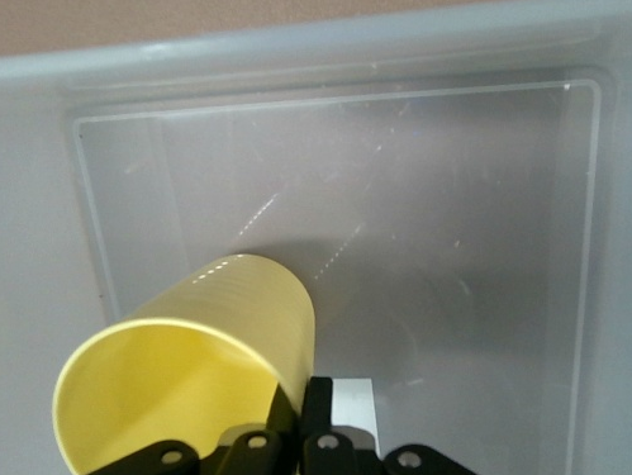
- Depth of the surface at (129, 79) from the viewer? Use m. Tell me briefly.
- About 0.130 metres.
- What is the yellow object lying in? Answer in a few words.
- A translucent plastic bin
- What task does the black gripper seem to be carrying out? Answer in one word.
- Grasping
- What depth does the camera see the yellow cup seen at (181, 373) at? Use m. Tell me briefly.
- Somewhere near 0.209 metres.
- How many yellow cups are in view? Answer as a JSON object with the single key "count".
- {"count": 1}
